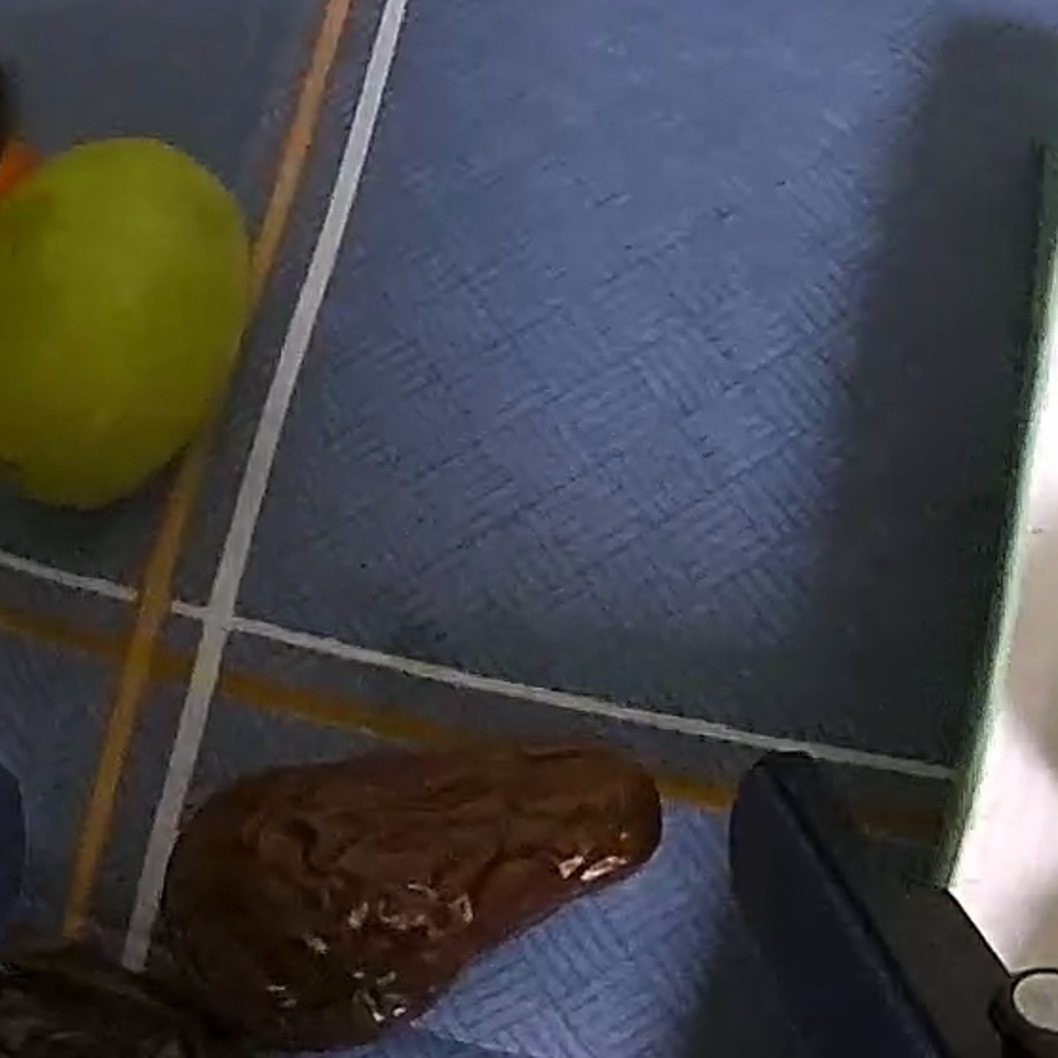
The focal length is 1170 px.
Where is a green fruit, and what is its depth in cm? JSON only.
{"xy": [92, 320], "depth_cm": 13.6}
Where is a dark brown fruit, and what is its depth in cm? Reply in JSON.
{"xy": [335, 895], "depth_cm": 11.3}
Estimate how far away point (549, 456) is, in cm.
15.0
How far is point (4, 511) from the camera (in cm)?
16.3
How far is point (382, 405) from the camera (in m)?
0.157
